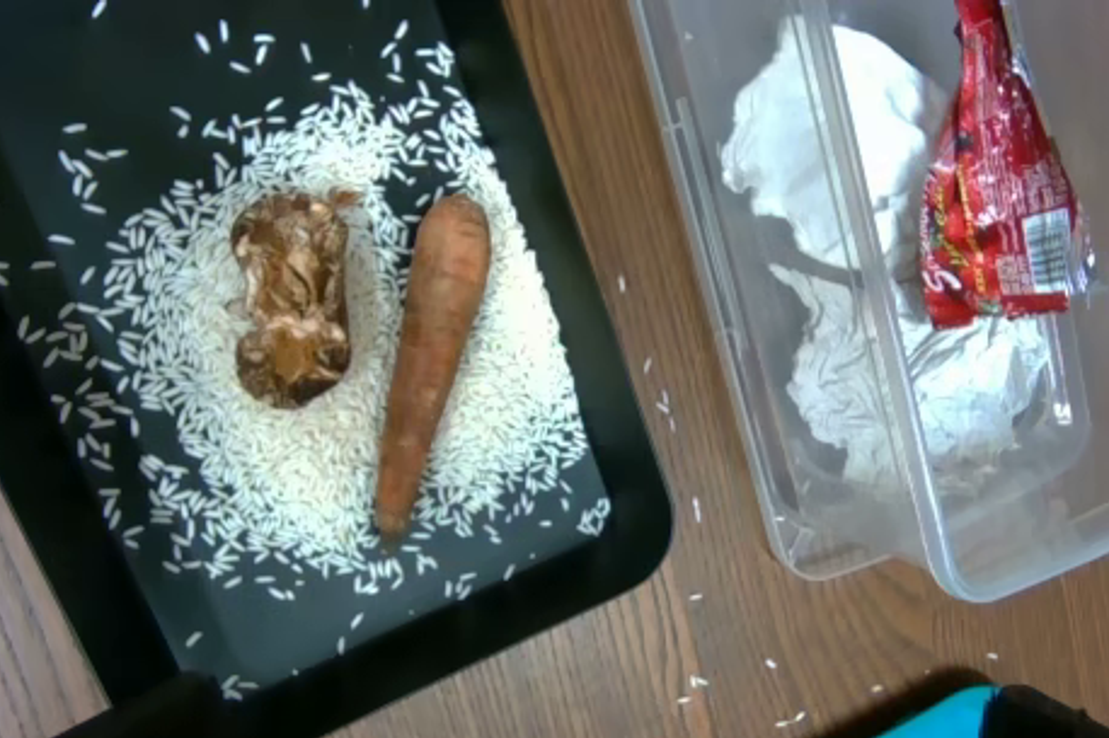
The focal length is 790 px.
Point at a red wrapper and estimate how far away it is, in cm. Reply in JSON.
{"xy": [1001, 204], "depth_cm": 33.1}
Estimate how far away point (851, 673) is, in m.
0.370
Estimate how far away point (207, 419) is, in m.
0.265
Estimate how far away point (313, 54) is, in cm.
26.9
